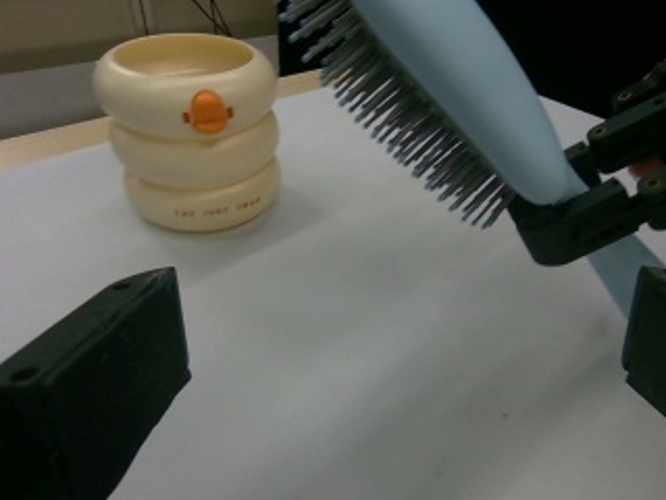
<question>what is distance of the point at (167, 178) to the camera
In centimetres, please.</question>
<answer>About 27.0 cm.</answer>
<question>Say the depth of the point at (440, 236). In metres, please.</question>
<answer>About 0.313 m.</answer>
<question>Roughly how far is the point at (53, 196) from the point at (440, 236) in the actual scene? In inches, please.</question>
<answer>About 10.7 in.</answer>
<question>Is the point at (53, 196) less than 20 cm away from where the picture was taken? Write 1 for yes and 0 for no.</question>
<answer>0</answer>
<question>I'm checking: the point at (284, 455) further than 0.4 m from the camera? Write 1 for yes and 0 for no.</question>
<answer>0</answer>
